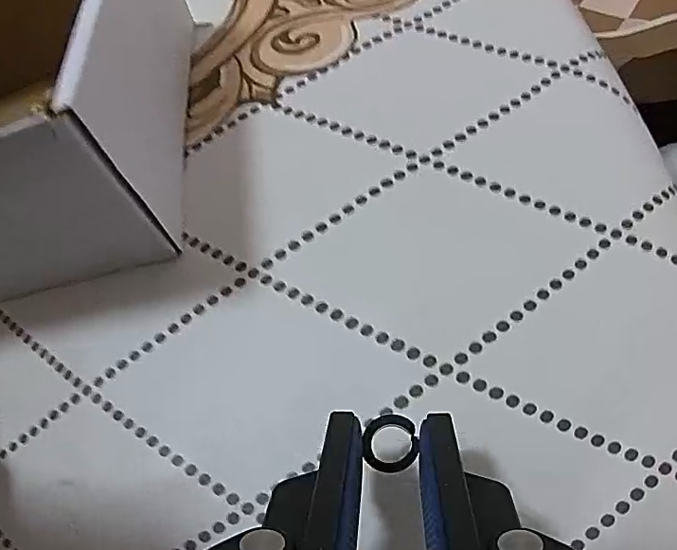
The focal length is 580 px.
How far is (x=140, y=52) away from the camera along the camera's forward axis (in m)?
0.17

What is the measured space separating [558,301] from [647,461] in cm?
5.0

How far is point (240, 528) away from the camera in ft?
0.46

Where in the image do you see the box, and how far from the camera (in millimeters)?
(15, 207), 145 millimeters

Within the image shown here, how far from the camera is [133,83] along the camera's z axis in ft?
0.52

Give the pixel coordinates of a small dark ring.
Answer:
[389, 446]

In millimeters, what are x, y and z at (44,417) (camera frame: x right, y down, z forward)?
(-94, 45, 165)

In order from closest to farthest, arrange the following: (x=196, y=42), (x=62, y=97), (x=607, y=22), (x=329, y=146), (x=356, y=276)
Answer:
(x=62, y=97), (x=356, y=276), (x=329, y=146), (x=196, y=42), (x=607, y=22)

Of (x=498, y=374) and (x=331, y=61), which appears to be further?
(x=331, y=61)

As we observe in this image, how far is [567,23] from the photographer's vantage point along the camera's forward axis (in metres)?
0.20

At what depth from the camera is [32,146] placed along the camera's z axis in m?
0.12

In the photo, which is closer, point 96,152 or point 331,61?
point 96,152

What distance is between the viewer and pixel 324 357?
15.8 centimetres

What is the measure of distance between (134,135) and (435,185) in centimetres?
9.1

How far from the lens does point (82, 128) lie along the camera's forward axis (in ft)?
0.41

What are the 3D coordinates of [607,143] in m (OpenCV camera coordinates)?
(0.086, -0.043, 0.171)

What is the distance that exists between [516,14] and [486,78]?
3.9cm

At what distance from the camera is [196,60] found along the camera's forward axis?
22.5 cm

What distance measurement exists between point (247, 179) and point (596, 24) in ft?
1.58
